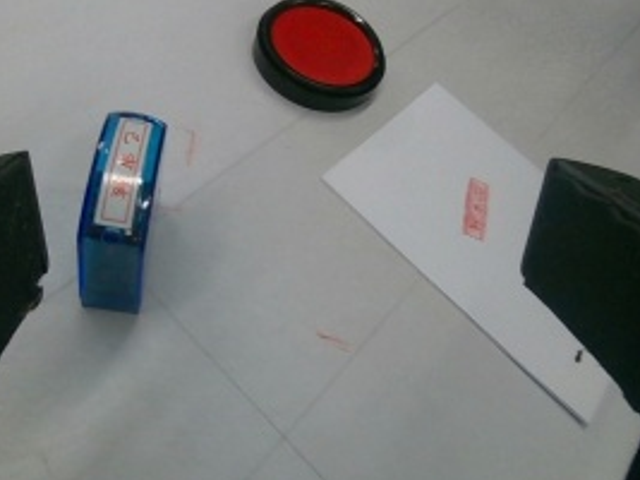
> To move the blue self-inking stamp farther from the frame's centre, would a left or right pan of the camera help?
right
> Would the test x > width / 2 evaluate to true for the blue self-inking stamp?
no
